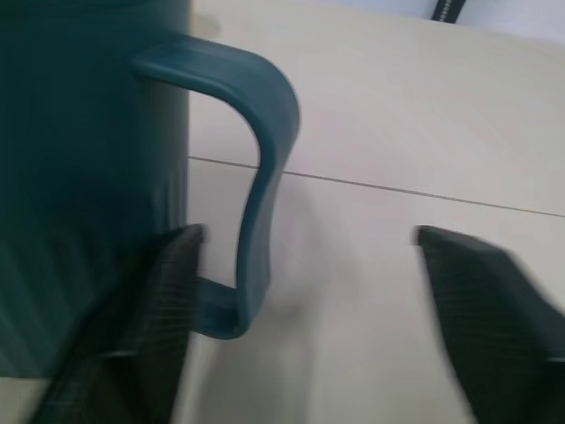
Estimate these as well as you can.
Prompt: I'd like the distance from the camera to pixel (416, 196).
Response: It's roughly 213 mm from the lens.

Prompt: I'd like the distance from the camera to pixel (397, 199).
Response: It's roughly 207 mm from the lens.

Prompt: I'd like the distance from the camera to pixel (173, 273).
Response: It's roughly 74 mm from the lens.

Prompt: I'd like the distance from the camera to pixel (355, 296).
Response: It's roughly 149 mm from the lens.

Prompt: I'd like the distance from the camera to pixel (342, 417).
Response: It's roughly 114 mm from the lens.

Prompt: I'd like the distance from the camera to pixel (19, 310).
Response: It's roughly 90 mm from the lens.

Prompt: Could you estimate how far pixel (328, 317) is from the camera?
Response: Roughly 142 mm from the viewpoint.

